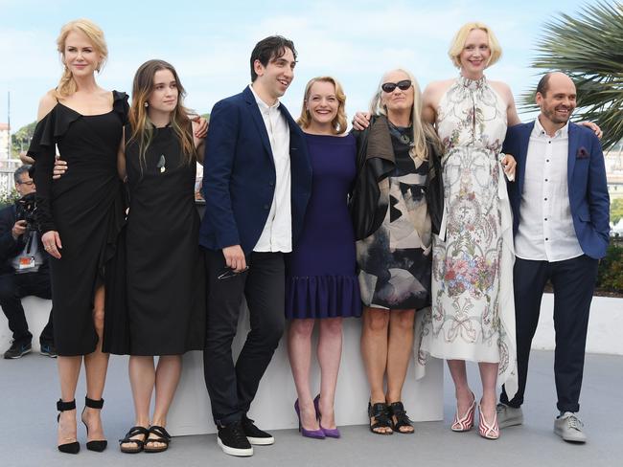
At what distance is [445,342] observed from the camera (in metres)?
4.10

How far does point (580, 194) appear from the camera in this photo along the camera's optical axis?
4133mm

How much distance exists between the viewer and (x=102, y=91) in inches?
153

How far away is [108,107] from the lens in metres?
3.83

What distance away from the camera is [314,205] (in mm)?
3951

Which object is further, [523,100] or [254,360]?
[523,100]

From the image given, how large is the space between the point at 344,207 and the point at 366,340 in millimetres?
753

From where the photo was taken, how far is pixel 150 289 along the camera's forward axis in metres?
3.76

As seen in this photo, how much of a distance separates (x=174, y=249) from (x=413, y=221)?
124 centimetres

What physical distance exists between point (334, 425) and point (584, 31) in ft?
21.6

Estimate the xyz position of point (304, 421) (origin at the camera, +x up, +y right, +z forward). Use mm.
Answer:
(-983, -38, 4062)

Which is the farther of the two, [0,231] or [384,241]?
[0,231]

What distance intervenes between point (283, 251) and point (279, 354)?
0.66 m

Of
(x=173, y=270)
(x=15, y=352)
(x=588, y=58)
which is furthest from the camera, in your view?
(x=588, y=58)

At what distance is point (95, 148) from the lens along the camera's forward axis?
3740 mm

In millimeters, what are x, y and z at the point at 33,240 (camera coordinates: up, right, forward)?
(-61, -2377, 6645)

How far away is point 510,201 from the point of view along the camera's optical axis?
429 centimetres

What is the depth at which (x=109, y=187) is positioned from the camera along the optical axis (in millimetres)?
3783

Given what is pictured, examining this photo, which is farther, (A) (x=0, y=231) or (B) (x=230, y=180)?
(A) (x=0, y=231)

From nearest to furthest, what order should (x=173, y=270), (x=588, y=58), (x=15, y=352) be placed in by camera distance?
(x=173, y=270) < (x=15, y=352) < (x=588, y=58)

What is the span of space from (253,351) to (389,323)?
0.82 metres

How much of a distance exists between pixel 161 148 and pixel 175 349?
0.98 m

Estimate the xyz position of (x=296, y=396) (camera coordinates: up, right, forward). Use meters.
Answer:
(-0.89, -0.08, 4.23)
